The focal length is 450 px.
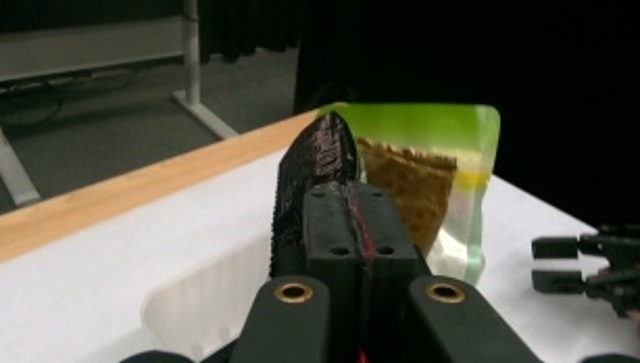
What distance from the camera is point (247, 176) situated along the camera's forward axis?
53.7 cm

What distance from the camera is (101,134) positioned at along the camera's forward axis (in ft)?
5.49

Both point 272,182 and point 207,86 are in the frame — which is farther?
point 207,86

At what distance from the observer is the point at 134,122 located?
178.2 centimetres

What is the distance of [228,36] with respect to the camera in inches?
91.48

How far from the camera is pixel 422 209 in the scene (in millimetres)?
262

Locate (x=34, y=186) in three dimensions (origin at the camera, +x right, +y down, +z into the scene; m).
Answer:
(-0.905, 0.016, 1.378)

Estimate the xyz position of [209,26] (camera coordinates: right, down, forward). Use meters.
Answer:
(-0.544, -0.762, 2.206)

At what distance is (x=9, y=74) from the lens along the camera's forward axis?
141.9cm

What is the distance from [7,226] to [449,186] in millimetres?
430

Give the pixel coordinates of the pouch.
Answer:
(315, 167)

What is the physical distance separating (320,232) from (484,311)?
0.03m

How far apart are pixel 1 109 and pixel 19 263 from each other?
1.68m

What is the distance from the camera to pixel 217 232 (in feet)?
1.49

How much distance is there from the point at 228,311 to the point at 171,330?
5.1 cm

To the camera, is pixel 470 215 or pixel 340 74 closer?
pixel 470 215

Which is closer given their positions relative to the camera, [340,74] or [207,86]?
[340,74]

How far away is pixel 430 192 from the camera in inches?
10.19
